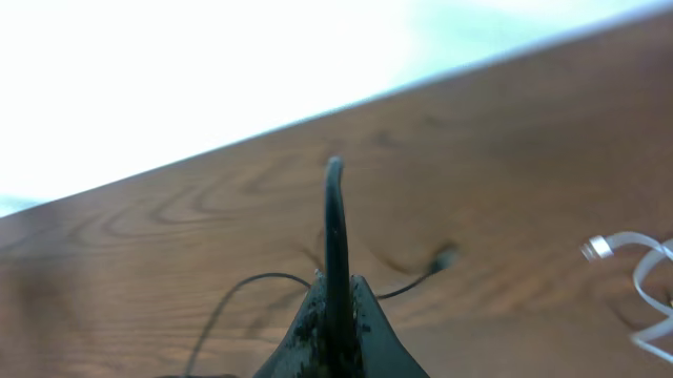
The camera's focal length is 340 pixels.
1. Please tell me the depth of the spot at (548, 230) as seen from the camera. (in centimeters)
Around 40.8 cm.
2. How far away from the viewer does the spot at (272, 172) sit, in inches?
Close to 22.5 in.
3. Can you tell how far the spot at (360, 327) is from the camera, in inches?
It's 2.6 in away.
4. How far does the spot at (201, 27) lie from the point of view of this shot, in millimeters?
It's about 416 mm away.
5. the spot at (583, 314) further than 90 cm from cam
no
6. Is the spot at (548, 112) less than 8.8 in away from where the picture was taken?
no
